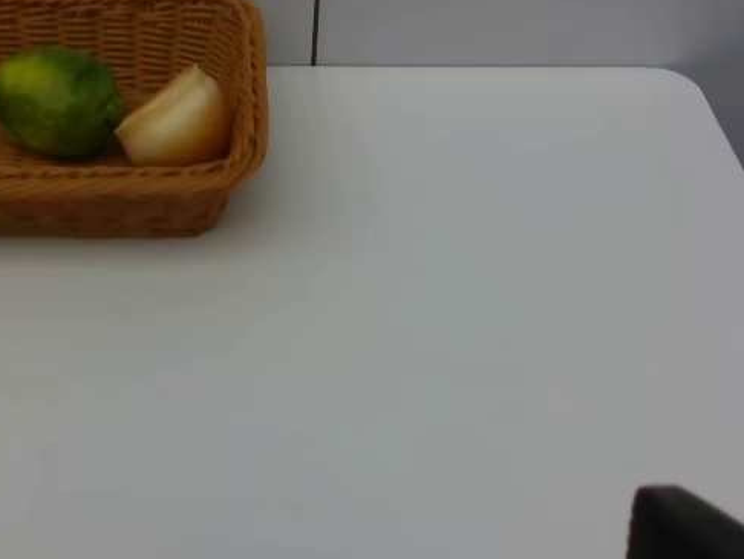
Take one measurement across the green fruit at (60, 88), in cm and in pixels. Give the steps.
True size ~ 6.4 cm
Opposite edges: (30, 149), (79, 51)
Size in pixels = sqrt((79 - 30)**2 + (149 - 51)**2) = 110 px
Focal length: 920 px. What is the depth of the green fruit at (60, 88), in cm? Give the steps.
Distance = focal length * true size / size in pixels = 920 * 6.4 / 110 = 53.5 cm
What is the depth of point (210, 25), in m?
0.624
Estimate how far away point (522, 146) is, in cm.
61.5
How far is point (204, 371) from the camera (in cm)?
47.8
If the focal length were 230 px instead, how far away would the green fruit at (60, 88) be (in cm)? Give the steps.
Distance = focal length * true size / size in pixels = 230 * 6.4 / 110 = 13.4 cm
